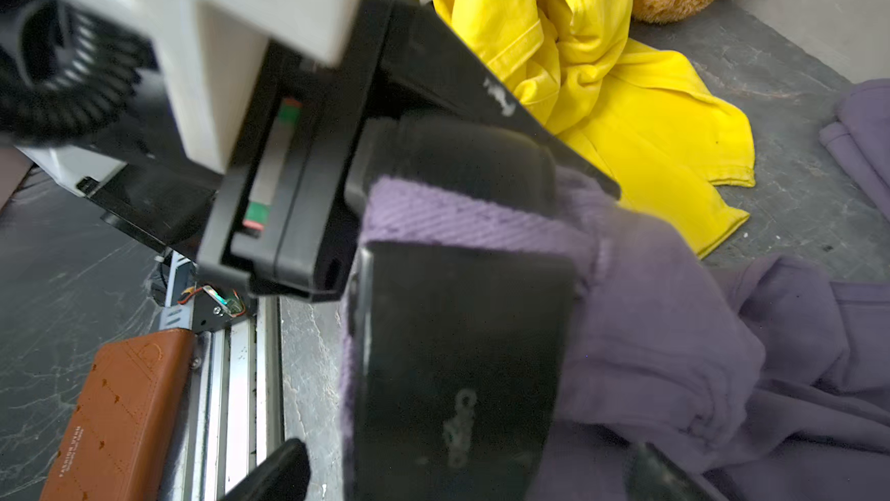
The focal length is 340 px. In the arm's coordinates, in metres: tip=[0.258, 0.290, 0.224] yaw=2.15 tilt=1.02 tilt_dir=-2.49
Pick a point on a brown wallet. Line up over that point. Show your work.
Brown wallet: pixel (107, 441)
Going straight down, the gripper lands at: (506, 474)
Error right in the picture ≈ -0.356 m
Error up in the picture ≈ 0.022 m
Picture right, in the arm's axes = (cos(yaw), sin(yaw)) = (cos(2.15), sin(2.15)) = (-0.547, 0.837)
Picture up, in the arm's axes = (-sin(yaw), cos(yaw)) = (-0.837, -0.547)
Move = error right · picture right + error up · picture up = -0.356 · (-0.547, 0.837) + 0.022 · (-0.837, -0.547) = (0.176, -0.310) m
Target = tip + move = (0.258, 0.290) + (0.176, -0.310) = (0.434, -0.020) m
Length of the move = √(0.176² + (-0.310)²) = 0.356 m
Lined up to begin with (within 0.02 m)? 0.356 ≥ 0.02, so no
